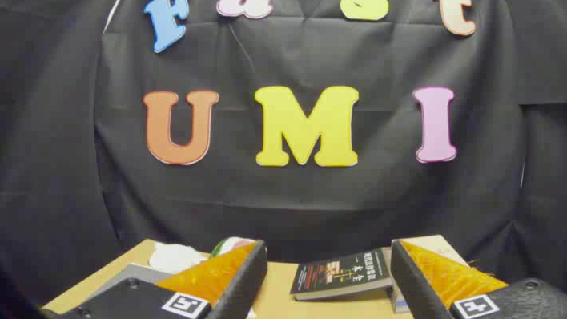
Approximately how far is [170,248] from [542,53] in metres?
1.573

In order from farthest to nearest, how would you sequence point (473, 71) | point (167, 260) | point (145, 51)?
point (145, 51) > point (473, 71) > point (167, 260)

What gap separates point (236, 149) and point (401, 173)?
59.4 cm

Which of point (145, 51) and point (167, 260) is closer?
point (167, 260)

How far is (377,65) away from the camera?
829 millimetres

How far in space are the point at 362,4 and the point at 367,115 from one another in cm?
52.3

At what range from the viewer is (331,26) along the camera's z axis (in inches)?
32.84

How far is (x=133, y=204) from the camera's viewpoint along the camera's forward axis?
1.014 metres

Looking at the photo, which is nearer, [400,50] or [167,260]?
[167,260]

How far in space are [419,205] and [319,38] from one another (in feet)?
2.647

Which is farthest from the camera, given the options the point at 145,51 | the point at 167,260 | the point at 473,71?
the point at 145,51

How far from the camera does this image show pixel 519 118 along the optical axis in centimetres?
71.9

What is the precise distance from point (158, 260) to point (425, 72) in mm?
1164

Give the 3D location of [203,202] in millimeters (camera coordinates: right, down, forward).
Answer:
(-318, 194, 962)

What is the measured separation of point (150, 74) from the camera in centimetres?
95.7

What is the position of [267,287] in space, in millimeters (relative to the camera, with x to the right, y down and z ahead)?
(-69, 435, 679)

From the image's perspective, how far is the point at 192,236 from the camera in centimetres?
98.2

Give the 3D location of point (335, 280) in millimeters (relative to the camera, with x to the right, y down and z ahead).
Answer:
(113, 366, 594)

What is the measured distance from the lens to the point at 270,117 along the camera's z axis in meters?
0.901

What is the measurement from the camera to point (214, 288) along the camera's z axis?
0.324 feet

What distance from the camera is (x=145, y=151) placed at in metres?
0.982

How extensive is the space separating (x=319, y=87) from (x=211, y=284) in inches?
33.61

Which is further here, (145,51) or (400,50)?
(145,51)
